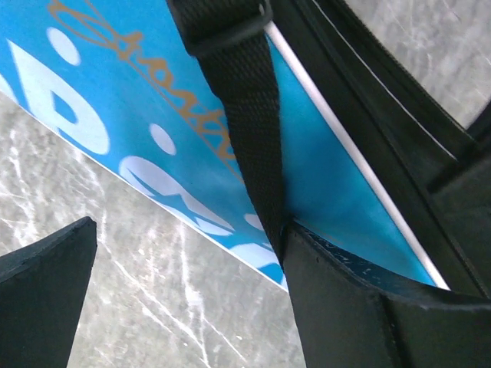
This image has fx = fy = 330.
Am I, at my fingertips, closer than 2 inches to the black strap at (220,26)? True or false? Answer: false
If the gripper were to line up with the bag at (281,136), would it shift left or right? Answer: right
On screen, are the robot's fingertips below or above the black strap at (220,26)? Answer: below
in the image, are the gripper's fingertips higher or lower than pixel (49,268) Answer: higher
